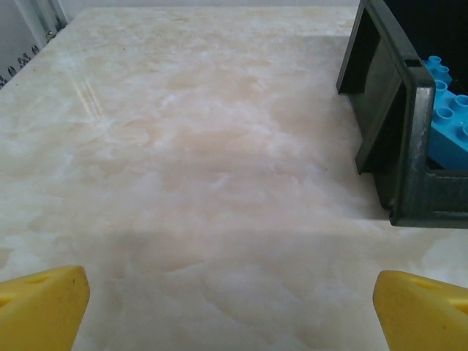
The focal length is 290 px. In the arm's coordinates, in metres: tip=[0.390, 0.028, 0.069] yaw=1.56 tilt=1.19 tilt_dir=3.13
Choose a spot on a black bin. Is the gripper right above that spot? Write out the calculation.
Black bin: at (406, 146)
Where the gripper would land: (231, 330)
Error right in the image ≈ 0.080 m
Error up in the image ≈ 0.063 m
Image right, in the arm's axes = (cos(yaw), sin(yaw)) = (cos(1.56), sin(1.56)) = (0.011, 1.000)
Image up, in the arm's axes = (-sin(yaw), cos(yaw)) = (-1.000, 0.011)
Move = error right × image right + error up × image up = 0.080 × (0.011, 1.000) + 0.063 × (-1.000, 0.011) = (-0.062, 0.081) m
Target = tip + move = (0.390, 0.028) + (-0.062, 0.081) = (0.328, 0.109) m
Distance to move = √((-0.062)² + 0.081²) = 0.102 m
Lined up (within 0.02 m)? 0.102 ≥ 0.02, so no
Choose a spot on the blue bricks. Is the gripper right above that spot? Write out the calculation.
Blue bricks: at (448, 124)
Where the gripper would land: (231, 330)
Error right in the image ≈ 0.120 m
Error up in the image ≈ 0.092 m
Image right, in the arm's axes = (cos(yaw), sin(yaw)) = (cos(1.56), sin(1.56)) = (0.011, 1.000)
Image up, in the arm's axes = (-sin(yaw), cos(yaw)) = (-1.000, 0.011)
Move = error right × image right + error up × image up = 0.120 × (0.011, 1.000) + 0.092 × (-1.000, 0.011) = (-0.091, 0.121) m
Target = tip + move = (0.390, 0.028) + (-0.091, 0.121) = (0.299, 0.149) m
Distance to move = √((-0.091)² + 0.121²) = 0.151 m
Lined up (within 0.02 m)? 0.151 ≥ 0.02, so no
